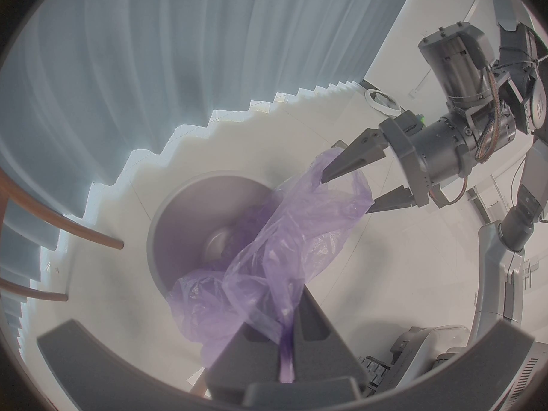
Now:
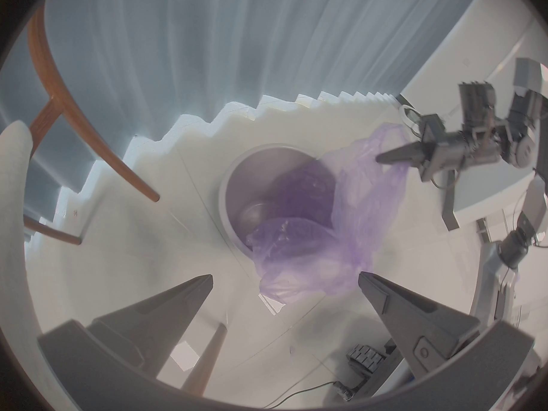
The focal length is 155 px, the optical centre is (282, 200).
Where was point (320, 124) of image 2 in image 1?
[280, 128]
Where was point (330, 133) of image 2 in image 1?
[292, 135]
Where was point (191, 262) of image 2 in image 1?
[165, 305]
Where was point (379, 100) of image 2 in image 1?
[342, 90]
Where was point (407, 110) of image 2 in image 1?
[373, 94]
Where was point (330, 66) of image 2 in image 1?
[279, 65]
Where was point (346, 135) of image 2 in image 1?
[310, 134]
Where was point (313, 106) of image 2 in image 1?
[271, 110]
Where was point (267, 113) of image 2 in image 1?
[221, 128]
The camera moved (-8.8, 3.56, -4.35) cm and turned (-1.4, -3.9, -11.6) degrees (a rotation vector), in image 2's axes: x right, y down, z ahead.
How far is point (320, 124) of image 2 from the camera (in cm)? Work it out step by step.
Match in image 1: (280, 128)
Lens distortion: too large to triangulate
Depth by eye: about 74.0 cm
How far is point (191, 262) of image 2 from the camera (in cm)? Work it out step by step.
Match in image 1: (165, 305)
Lens distortion: too large to triangulate
Depth by eye: about 37.3 cm
